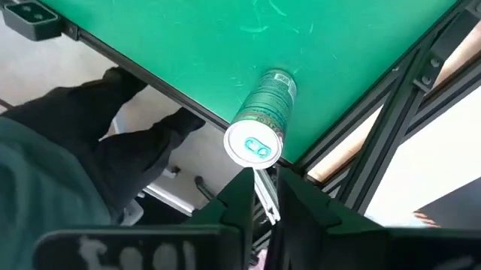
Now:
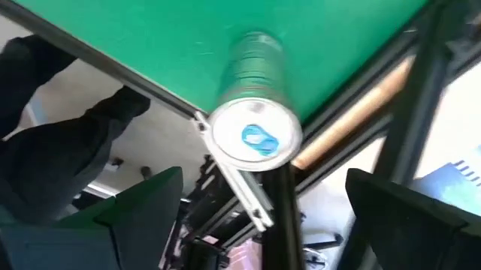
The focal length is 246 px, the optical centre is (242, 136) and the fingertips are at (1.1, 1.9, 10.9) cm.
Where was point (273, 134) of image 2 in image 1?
[266, 145]
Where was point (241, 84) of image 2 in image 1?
[246, 111]
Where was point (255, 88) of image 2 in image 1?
[253, 114]
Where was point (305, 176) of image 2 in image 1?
[321, 188]
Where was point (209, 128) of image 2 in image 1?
[226, 137]
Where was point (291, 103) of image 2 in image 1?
[281, 127]
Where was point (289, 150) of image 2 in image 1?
[277, 157]
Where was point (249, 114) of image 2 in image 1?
[249, 130]
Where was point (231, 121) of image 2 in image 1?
[238, 134]
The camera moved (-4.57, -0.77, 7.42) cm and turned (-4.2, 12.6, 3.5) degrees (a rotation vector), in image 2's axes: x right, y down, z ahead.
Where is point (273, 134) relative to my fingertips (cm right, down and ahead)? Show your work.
Match in image 1: (266, 145)
Lens distortion: small
With the camera's turn undone = (266, 145) rotated by (4.2, -12.6, -3.5) degrees = (212, 127)
Parallax in x = 212 − 273 = -61 px
Pixels from centre = 212 − 242 = -30 px
Depth = (focal length × move right − pixels from centre × move ahead) ÷ parallax = (246 × (-4.57) − (-30) × 7.42) ÷ (-61) = (-1124.22 − (-222.6)) ÷ (-61) = -901.62 ÷ (-61) = 14.8 cm
Right of the camera = (x − centre x) × depth ÷ focal length = (273 − 242) × 14.8 ÷ 246 = 1.9 cm
Down from the camera = (y − centre y) × depth ÷ focal length = (134 − 136) × 14.8 ÷ 246 = -0.1 cm
Offset = (right, down, depth) − fingertips = (1.9, -0.1, 14.8) − (1.1, 1.9, 10.9) = (0.8, -2.0, 3.9) cm
If I closed now, would that point be between the fingertips? no
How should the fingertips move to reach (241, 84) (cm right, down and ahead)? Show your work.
Match in image 1: (246, 111)
Lens distortion: small
With the camera's turn undone = (246, 111) rotated by (4.2, -12.6, -3.5) degrees = (189, 93)
Parallax in x = 189 − 241 = -52 px
Pixels from centre = 189 − 242 = -53 px
Depth = (focal length × move right − pixels from centre × move ahead) ÷ parallax = (246 × (-4.57) − (-53) × 7.42) ÷ (-52) = (-1124.22 − (-393.26)) ÷ (-52) = -730.96 ÷ (-52) = 14.1 cm
Right of the camera = (x − centre x) × depth ÷ focal length = (241 − 242) × 14.1 ÷ 246 = -0.1 cm
Down from the camera = (y − centre y) × depth ÷ focal length = (84 − 136) × 14.1 ÷ 246 = -3.0 cm
Offset = (right, down, depth) − fingertips = (-0.1, -3.0, 14.1) − (1.1, 1.9, 10.9) = (-1.2, -4.9, 3.2) cm
If I closed now, would that point be between the fingertips? no
